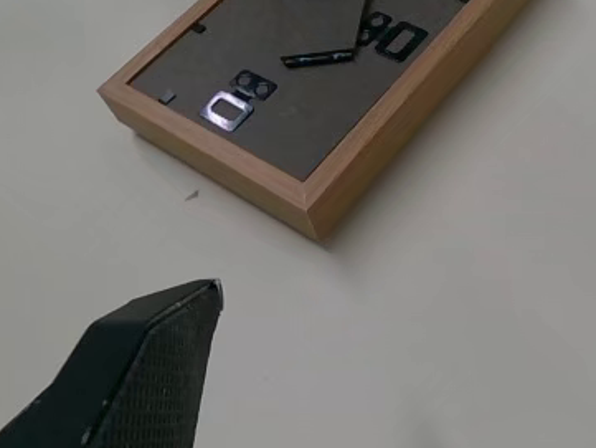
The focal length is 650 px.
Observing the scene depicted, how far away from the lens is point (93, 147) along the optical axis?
306mm

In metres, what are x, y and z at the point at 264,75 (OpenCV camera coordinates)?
(-0.012, -0.058, 0.259)

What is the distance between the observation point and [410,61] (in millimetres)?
244

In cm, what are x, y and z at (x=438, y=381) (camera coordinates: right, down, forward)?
(4.4, 4.9, 20.0)

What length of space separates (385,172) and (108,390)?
192 mm

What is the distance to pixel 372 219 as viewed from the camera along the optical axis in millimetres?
240

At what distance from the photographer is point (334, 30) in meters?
0.259

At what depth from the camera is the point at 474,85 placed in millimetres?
261

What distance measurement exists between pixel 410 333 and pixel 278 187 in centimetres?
6.7

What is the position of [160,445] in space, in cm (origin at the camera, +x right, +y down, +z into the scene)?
(-1.6, 2.6, 7.7)

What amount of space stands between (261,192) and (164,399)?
0.525 ft

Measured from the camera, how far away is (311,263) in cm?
23.9

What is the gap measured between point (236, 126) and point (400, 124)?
0.199ft

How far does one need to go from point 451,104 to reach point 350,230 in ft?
0.224

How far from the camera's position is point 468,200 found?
23.3 cm

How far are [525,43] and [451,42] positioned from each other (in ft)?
0.144

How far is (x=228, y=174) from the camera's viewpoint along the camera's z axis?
248mm

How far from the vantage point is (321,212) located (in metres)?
0.225
